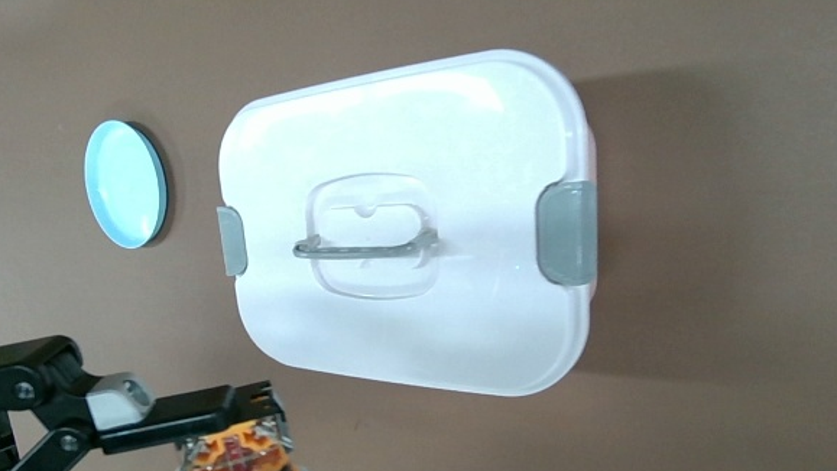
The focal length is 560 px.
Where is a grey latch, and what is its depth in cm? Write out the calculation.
Position in the image: (565, 210)
Endpoints: (566, 182), (566, 285)
Size in the image = 285 − 182 = 103 px
True size ≈ 6.4 cm
Distance = focal length × true size / size in the image = 560 × 6.4 / 103 = 34.8 cm
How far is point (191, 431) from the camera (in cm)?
26.8
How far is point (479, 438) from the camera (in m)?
0.608
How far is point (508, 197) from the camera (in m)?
0.368
